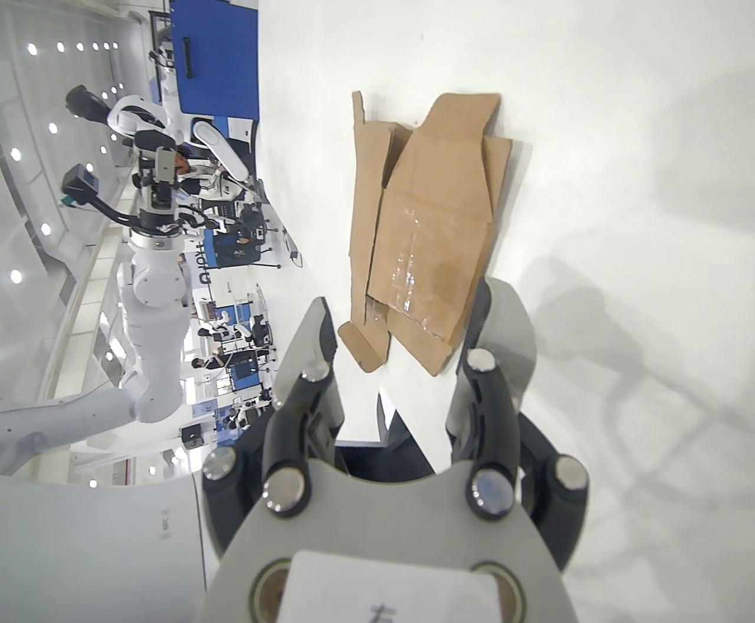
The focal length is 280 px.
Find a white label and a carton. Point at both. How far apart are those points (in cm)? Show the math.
White label: pixel (326, 589), depth ~ 4.4 cm
Carton: pixel (428, 187), depth ~ 16.5 cm
Gap across the image ~ 11.8 cm
Depth gap = 16.5 - 4.4 = 12.1 cm
Total distance = sqrt(gap across the image**2 + depth gap**2) = sqrt(11.8**2 + 12.1**2) = 16.9 cm
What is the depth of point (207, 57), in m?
1.00
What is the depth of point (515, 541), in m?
0.05
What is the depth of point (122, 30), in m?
3.87
